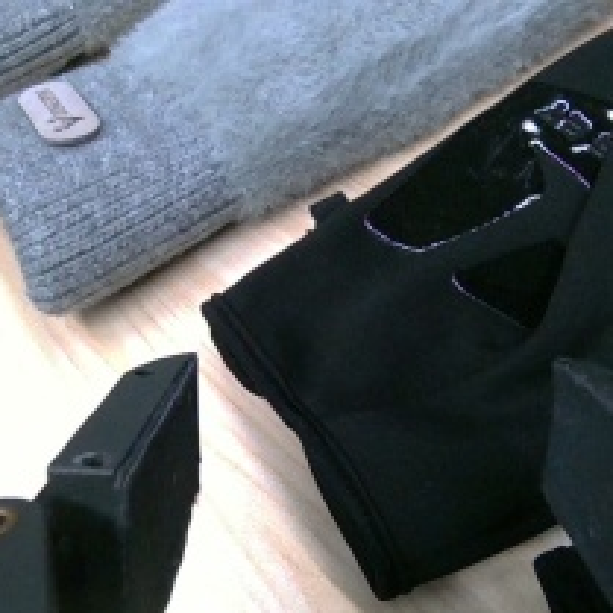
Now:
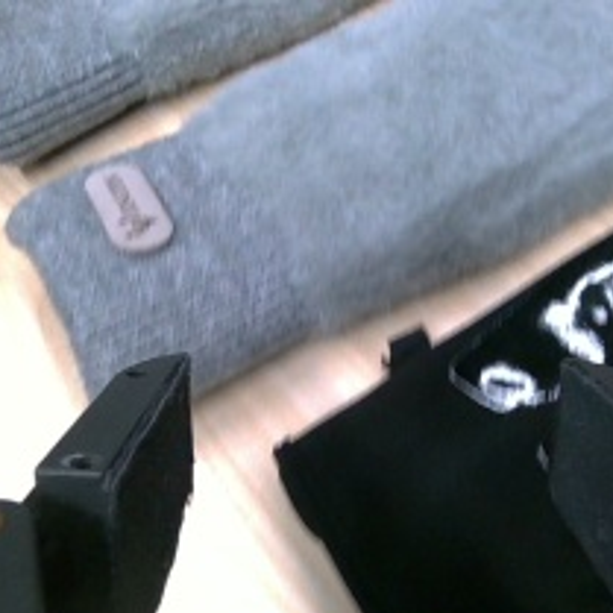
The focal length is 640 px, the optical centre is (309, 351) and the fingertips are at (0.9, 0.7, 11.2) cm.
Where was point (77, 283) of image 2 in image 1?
[8, 171]
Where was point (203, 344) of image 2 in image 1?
[132, 220]
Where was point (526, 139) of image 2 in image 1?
[424, 16]
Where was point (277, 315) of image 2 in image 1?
[201, 189]
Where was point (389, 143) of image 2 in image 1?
[297, 31]
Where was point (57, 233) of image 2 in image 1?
out of view
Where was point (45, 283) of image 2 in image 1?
out of view
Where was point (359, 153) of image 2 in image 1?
[269, 42]
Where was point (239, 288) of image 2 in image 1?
[162, 167]
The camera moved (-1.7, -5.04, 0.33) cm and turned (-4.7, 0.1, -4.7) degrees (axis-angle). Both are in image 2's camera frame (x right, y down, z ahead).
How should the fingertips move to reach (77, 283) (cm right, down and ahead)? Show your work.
Match in image 1: (8, 171)
Lens distortion: small
With the camera's turn undone = (8, 171) rotated by (4.7, -0.1, 4.7) degrees = (16, 88)
Parallax in y = 88 - 283 = -195 px
Pixels from centre = 88 - 351 = -263 px
Depth = (focal length · move down - pixels from centre · move ahead) / parallax = (640 · (-5.04) - (-263) · 0.33) / (-195) = (-3225.6 - (-86.79)) / (-195) = -3138.81 / (-195) = 16.1 cm
Right of the camera = (x - centre x) · depth / focal length = (77 - 309) · 16.1 / 640 = -5.8 cm
Down from the camera = (y - centre y) · depth / focal length = (283 - 351) · 16.1 / 640 = -1.7 cm
Offset = (right, down, depth) - fingertips = (-5.8, -1.7, 16.1) - (0.9, 0.7, 11.2) = (-6.7, -2.4, 4.9) cm
Between the fingers? no
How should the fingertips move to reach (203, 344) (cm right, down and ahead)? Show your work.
Match in image 1: (132, 220)
Lens distortion: small
With the camera's turn undone = (132, 220) rotated by (4.7, -0.1, 4.7) degrees = (141, 150)
Parallax in y = 150 - 344 = -194 px
Pixels from centre = 150 - 351 = -201 px
Depth = (focal length · move down - pixels from centre · move ahead) / parallax = (640 · (-5.04) - (-201) · 0.33) / (-194) = (-3225.6 - (-66.33)) / (-194) = -3159.27 / (-194) = 16.3 cm
Right of the camera = (x - centre x) · depth / focal length = (203 - 309) · 16.3 / 640 = -2.7 cm
Down from the camera = (y - centre y) · depth / focal length = (344 - 351) · 16.3 / 640 = -0.2 cm
Offset = (right, down, depth) - fingertips = (-2.7, -0.2, 16.3) - (0.9, 0.7, 11.2) = (-3.6, -0.9, 5.1) cm
Between the fingers? no
